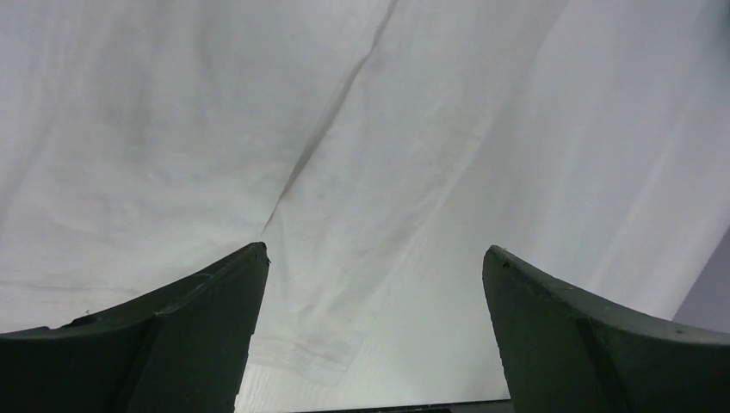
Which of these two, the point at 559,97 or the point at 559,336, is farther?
the point at 559,97

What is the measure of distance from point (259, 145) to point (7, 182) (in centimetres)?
11.4

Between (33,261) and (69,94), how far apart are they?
87 mm

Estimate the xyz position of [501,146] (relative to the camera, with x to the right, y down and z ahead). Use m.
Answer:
(0.098, -0.045, 0.280)

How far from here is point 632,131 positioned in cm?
33.7

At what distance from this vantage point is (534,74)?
0.268 m

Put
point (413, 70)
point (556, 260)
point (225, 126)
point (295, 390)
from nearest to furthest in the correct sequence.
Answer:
point (225, 126), point (413, 70), point (295, 390), point (556, 260)

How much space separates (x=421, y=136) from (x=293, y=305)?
14.4 cm

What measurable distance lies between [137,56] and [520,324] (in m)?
0.195

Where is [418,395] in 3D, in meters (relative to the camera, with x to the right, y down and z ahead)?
(0.045, 0.178, 0.348)

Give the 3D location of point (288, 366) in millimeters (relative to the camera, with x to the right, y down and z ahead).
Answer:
(-61, 118, 273)

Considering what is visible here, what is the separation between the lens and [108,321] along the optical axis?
0.075 metres

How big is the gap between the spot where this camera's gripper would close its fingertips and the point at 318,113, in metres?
0.103

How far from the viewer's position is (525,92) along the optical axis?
0.270m

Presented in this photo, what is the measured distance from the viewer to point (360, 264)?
0.266 m

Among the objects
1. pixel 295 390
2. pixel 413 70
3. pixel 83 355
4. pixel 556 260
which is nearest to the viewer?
pixel 83 355

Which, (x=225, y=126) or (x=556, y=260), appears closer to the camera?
(x=225, y=126)

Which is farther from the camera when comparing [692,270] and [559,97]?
[692,270]

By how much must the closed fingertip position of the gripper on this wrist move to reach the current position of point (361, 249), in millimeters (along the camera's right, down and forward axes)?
(-7, 11, 112)

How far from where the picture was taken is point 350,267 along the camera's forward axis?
0.263 metres

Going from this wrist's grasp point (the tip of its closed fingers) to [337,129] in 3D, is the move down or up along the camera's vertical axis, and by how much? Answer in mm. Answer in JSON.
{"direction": "up", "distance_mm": 65}

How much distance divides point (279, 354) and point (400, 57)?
217mm

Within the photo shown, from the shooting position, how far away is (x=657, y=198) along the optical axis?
15.49 inches

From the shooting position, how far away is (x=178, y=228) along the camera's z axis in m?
0.206

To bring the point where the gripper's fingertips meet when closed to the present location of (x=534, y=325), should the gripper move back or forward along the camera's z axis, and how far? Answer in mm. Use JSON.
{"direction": "back", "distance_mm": 49}

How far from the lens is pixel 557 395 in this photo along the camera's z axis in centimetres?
8.8

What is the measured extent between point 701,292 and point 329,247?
57.6 cm
